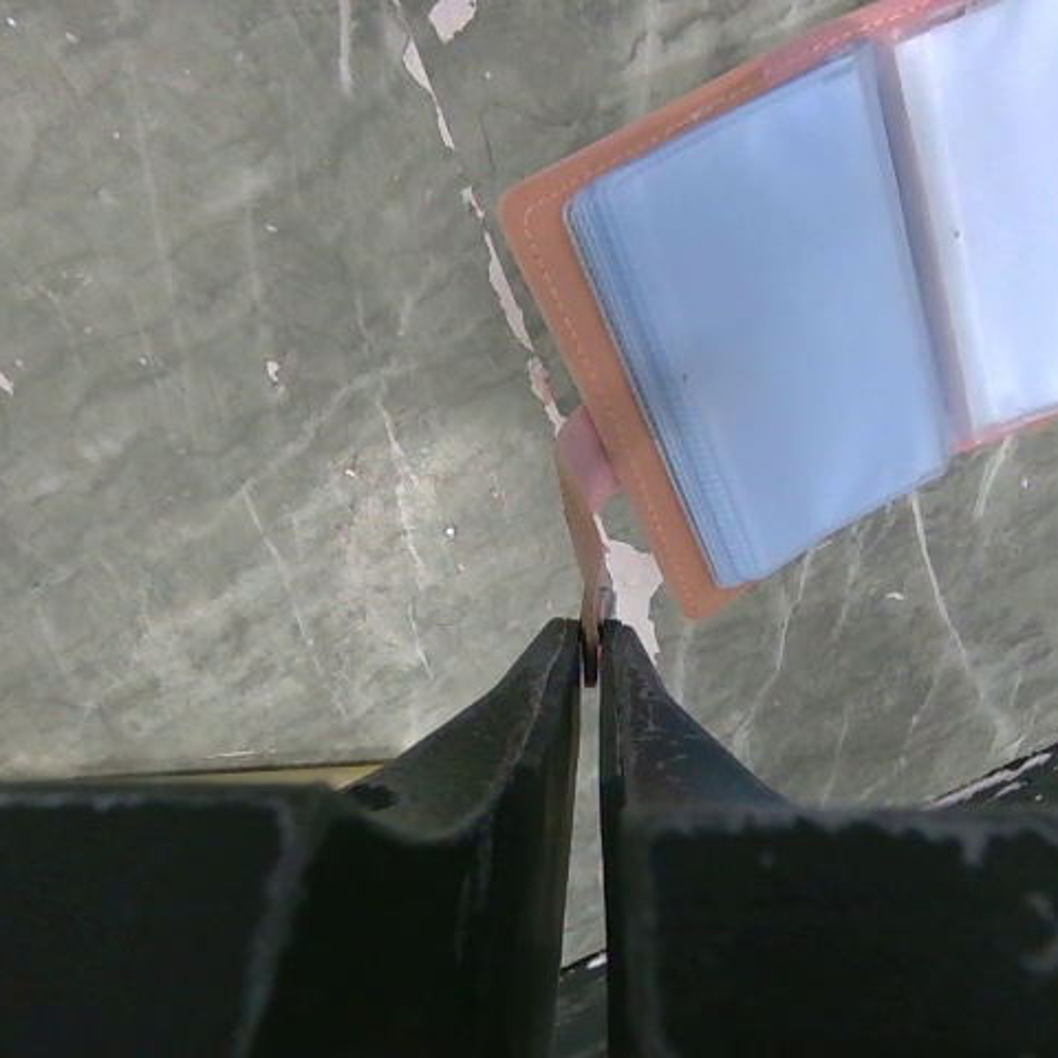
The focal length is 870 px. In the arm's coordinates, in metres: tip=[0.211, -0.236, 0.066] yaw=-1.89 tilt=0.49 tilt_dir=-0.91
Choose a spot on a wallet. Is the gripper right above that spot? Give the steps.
Wallet: pixel (946, 221)
Spot straight below the gripper: (565, 506)
Gap right in the image ≈ 0.081 m
Gap up in the image ≈ 0.061 m
Image right, in the arm's axes = (cos(yaw), sin(yaw)) = (cos(-1.89), sin(-1.89)) = (-0.314, -0.949)
Image up, in the arm's axes = (-sin(yaw), cos(yaw)) = (0.949, -0.314)
Move = gap right × image right + gap up × image up = 0.081 × (-0.314, -0.949) + 0.061 × (0.949, -0.314) = (0.032, -0.096) m
Goal = tip + move = (0.211, -0.236) + (0.032, -0.096) = (0.243, -0.332) m
Length of the move = √(0.032² + (-0.096)²) = 0.101 m
Lined up (within 0.02 m)? 0.101 ≥ 0.02, so no
